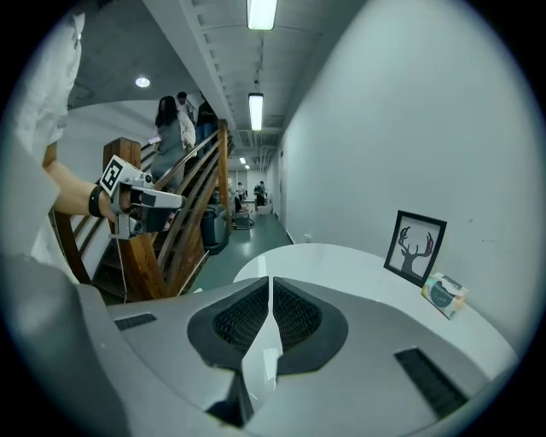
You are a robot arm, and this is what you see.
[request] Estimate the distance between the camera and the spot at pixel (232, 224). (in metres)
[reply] 2.92
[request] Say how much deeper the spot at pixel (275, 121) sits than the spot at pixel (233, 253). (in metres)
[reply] 0.75
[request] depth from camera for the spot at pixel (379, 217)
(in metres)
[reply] 0.49
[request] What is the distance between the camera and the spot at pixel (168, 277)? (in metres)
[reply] 0.84
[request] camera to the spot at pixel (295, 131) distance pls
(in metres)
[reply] 1.72
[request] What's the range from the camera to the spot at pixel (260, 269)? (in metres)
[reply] 0.41
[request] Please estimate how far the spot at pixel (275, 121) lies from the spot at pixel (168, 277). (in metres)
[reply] 3.36
